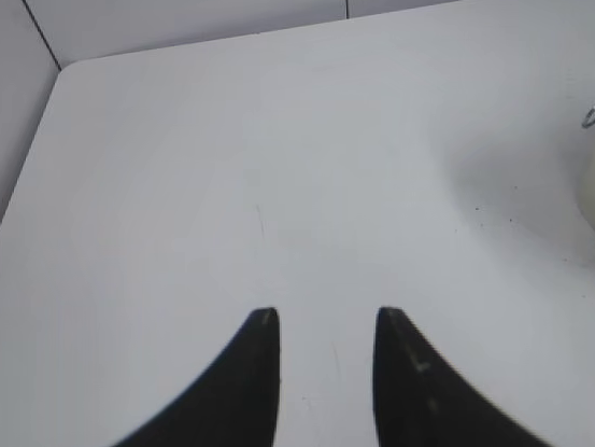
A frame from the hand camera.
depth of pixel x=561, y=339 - 38.3 cm
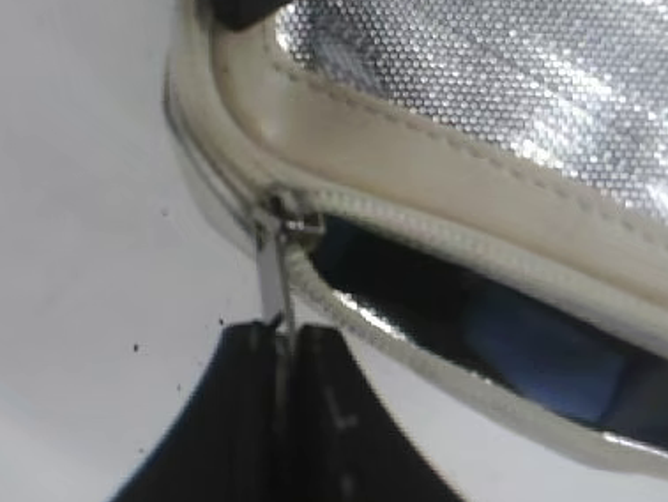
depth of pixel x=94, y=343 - 27.9 cm
